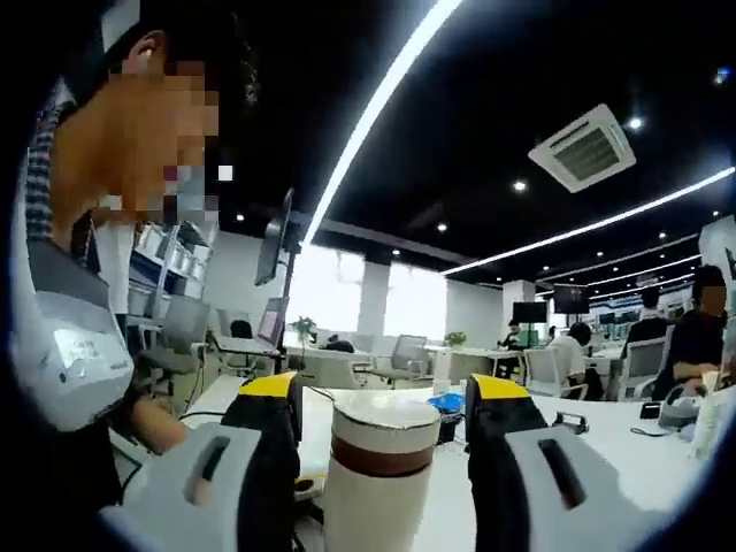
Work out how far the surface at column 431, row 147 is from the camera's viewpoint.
Roughly 95.7 in from the viewpoint.

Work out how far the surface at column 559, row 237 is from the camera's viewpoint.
Roughly 128.6 in from the viewpoint.

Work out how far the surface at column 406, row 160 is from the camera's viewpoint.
Roughly 105.4 in from the viewpoint.

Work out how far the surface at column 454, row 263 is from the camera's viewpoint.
Roughly 216.1 in from the viewpoint.

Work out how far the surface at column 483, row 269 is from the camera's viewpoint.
Roughly 212.5 in from the viewpoint.

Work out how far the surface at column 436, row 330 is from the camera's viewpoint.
Roughly 209.4 in from the viewpoint.

